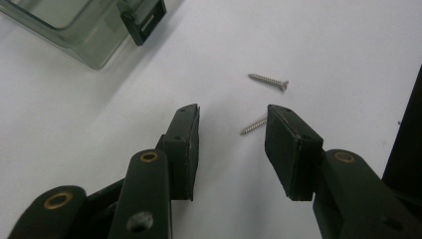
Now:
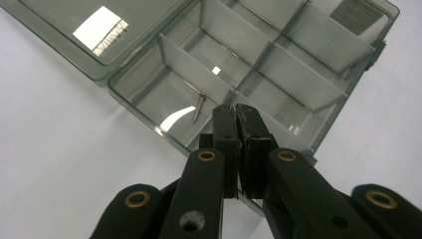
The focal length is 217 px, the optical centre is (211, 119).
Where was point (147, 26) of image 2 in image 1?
out of view
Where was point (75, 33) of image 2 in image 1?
out of view
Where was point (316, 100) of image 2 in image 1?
out of view
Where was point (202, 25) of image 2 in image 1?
out of view
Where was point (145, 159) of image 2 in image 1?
out of view
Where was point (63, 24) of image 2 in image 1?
out of view
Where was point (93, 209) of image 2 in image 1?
out of view
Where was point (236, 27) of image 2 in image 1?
out of view
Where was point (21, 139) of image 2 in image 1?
out of view
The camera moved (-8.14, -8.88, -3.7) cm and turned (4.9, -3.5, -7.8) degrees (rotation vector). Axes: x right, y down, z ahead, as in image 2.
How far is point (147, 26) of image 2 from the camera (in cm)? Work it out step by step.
In image 1: out of view, so can't triangulate
Depth ≈ 19.1 cm
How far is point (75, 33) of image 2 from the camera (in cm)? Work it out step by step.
In image 1: out of view, so can't triangulate
Depth ≈ 18.1 cm
